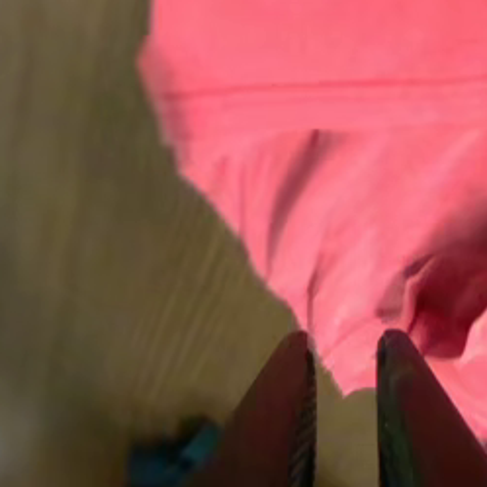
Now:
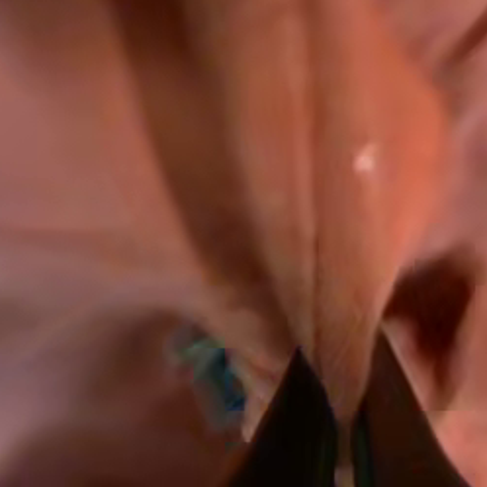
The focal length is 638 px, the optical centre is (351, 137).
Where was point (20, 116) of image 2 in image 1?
[450, 27]
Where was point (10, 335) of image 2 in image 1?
[435, 153]
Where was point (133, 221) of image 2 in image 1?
out of view
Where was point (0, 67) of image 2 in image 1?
[442, 5]
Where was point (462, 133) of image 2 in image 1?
out of view
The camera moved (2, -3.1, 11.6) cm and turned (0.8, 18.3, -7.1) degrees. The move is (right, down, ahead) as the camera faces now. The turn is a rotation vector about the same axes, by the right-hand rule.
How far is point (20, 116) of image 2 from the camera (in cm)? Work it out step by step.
Match in image 1: (450, 27)
Lens distortion: small
Without the rotation = (450, 27) rotated by (-0.8, -18.3, 7.1) degrees = (257, 37)
Parallax in x = 257 - 20 = 237 px
Pixels from centre = 257 - 351 = -94 px
Depth = (focal length * move right - pixels from centre * move ahead) / parallax = (638 * 2 - (-94) * 11.6) / 237 = (1276 - (-1090.4)) / 237 = 2366.4 / 237 = 10.0 cm
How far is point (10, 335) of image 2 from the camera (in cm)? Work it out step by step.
Match in image 1: (435, 153)
Lens distortion: small
Without the rotation = (435, 153) rotated by (-0.8, -18.3, 7.1) degrees = (227, 160)
Parallax in x = 227 - 10 = 217 px
Pixels from centre = 227 - 351 = -124 px
Depth = (focal length * move right - pixels from centre * move ahead) / parallax = (638 * 2 - (-124) * 11.6) / 217 = (1276 - (-1438.4)) / 217 = 2714.4 / 217 = 12.5 cm
